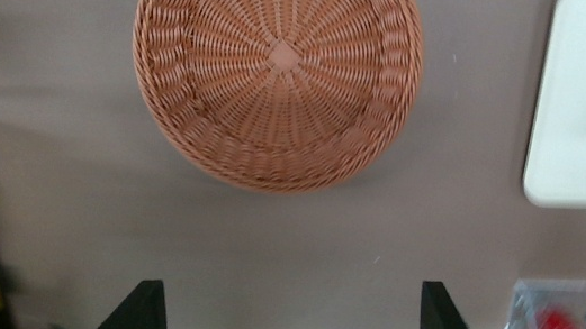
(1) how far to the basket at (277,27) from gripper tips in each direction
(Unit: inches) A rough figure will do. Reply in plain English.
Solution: 2 inches to the left, 5 inches up and 13 inches forward to reach the basket.
